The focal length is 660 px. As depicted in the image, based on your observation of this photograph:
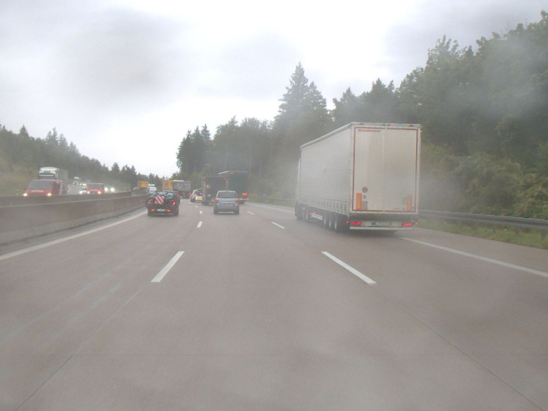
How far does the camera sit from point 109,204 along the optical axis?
125 feet

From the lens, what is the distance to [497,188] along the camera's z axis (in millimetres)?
36708

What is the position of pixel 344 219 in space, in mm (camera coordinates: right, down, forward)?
(2460, 471, 23092)

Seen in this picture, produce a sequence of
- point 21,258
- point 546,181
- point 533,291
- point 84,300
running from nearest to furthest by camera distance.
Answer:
point 84,300 → point 533,291 → point 21,258 → point 546,181

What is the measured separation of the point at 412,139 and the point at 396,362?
17693 mm

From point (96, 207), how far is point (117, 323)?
1229 inches

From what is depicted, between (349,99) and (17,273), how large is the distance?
44.7 feet

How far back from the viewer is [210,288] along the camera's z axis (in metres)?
10.8

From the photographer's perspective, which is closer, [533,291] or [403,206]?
[533,291]

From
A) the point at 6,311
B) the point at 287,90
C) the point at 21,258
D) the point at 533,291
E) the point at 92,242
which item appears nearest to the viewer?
the point at 6,311

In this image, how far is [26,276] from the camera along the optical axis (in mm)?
12176

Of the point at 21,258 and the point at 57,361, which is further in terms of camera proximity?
the point at 21,258

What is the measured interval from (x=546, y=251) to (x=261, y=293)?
36.3 feet

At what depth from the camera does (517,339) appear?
281 inches

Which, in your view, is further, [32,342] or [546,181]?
[546,181]

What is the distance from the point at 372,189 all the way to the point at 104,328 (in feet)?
53.7

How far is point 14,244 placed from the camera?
19.1 m

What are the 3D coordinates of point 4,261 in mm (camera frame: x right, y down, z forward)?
(-6093, 1214, 14919)

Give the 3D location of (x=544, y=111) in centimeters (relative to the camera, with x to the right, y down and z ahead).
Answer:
(1915, -636, 4679)

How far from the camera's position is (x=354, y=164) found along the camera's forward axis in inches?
902

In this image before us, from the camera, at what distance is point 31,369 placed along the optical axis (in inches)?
227

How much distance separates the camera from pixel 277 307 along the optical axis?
895 centimetres

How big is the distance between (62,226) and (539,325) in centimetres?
2061
